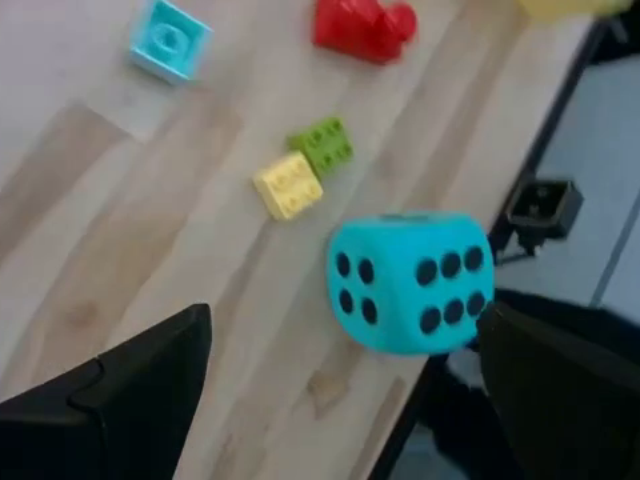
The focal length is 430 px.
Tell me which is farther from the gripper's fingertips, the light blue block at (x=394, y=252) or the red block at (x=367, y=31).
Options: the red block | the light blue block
the red block
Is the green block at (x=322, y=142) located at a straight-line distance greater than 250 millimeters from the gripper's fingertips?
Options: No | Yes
No
